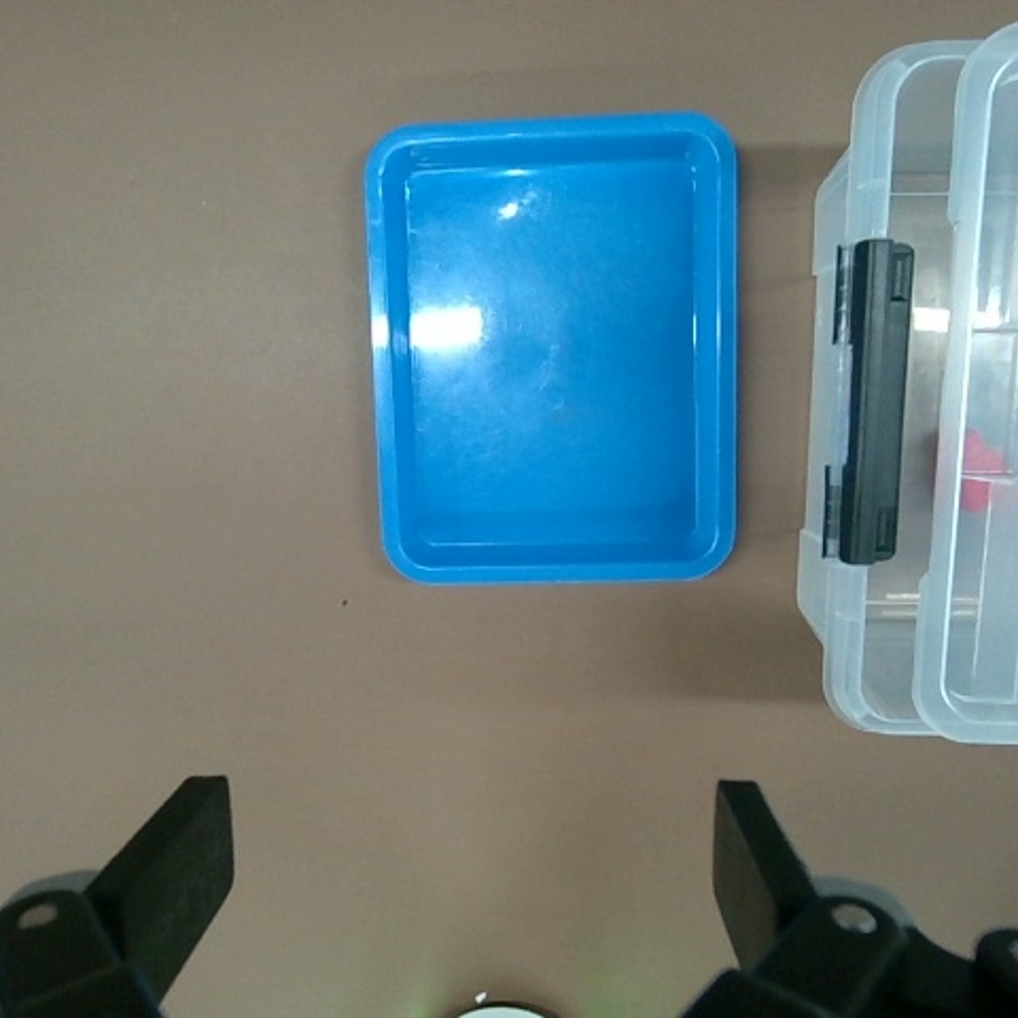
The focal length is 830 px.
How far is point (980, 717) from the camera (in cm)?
49.0
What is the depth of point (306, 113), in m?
0.606
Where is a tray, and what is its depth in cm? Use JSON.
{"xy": [393, 342], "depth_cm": 60.9}
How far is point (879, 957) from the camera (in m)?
0.097
